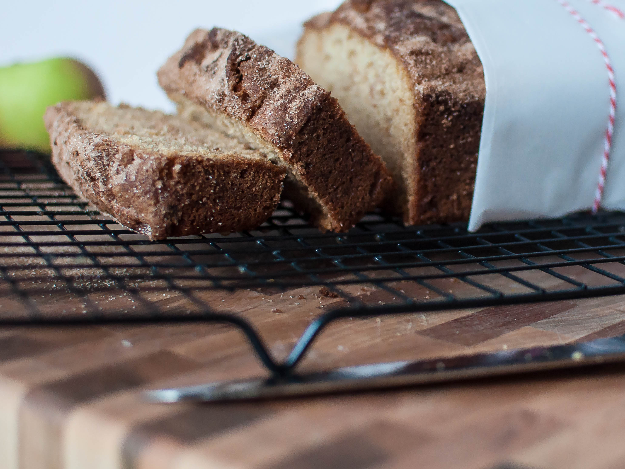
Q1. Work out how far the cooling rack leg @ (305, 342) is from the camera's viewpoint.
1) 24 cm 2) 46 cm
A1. 1)

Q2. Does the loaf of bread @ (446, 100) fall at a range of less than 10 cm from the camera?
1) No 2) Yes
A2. 1)

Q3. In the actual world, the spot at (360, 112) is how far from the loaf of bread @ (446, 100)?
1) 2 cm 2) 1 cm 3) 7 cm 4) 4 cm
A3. 4)

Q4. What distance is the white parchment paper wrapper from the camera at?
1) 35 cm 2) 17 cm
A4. 1)

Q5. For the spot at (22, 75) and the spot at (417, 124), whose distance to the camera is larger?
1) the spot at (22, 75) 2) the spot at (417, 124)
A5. 1)

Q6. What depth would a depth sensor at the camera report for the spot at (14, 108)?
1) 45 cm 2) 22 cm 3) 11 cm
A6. 1)

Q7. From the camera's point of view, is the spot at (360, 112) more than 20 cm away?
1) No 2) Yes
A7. 2)

